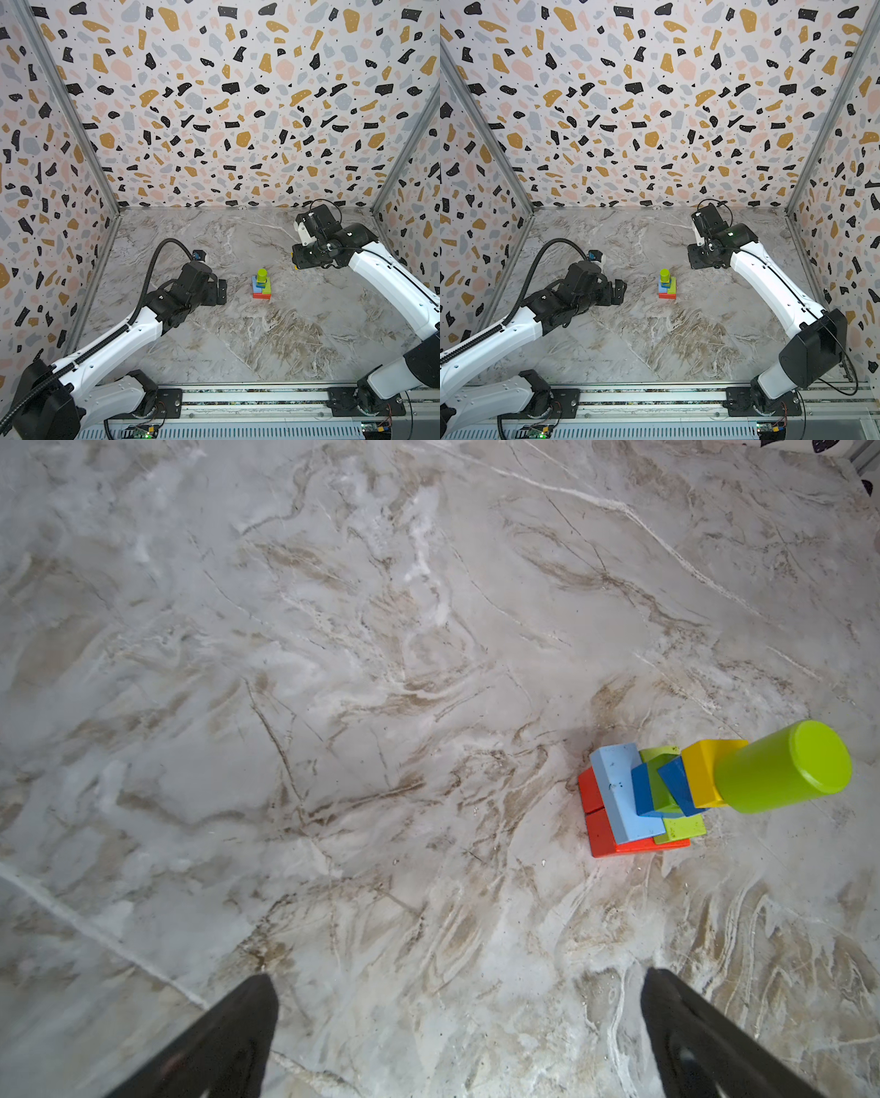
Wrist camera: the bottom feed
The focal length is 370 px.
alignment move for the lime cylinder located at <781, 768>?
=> 13.3 centimetres to the right and 2.5 centimetres up.
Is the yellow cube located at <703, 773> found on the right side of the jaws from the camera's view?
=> Yes.
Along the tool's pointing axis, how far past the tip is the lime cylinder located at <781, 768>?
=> The lime cylinder located at <781, 768>: 7.6 centimetres.
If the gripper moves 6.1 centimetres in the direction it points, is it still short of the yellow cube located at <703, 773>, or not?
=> Yes.
